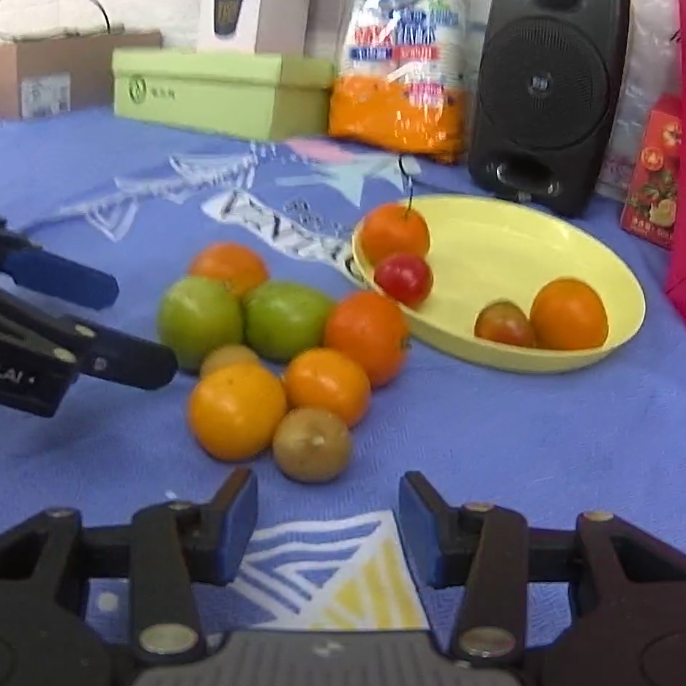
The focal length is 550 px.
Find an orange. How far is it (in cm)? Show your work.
Pixel: (322, 377)
Opposite edges: (287, 368), (369, 398)
Size in the image = √((369 - 287)² + (398 - 368)²) = 87 px
Actual size ≈ 3.2 cm
Depth = focal length × actual size / size in the image = 550 × 3.2 / 87 = 20.2 cm
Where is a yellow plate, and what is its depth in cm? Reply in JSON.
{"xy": [493, 248], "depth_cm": 36.5}
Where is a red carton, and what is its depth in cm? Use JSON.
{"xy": [651, 198], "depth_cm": 38.7}
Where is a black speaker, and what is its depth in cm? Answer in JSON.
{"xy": [558, 23], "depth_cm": 36.2}
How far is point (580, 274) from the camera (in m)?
0.337
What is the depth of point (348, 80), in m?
0.520
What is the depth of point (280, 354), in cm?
23.9
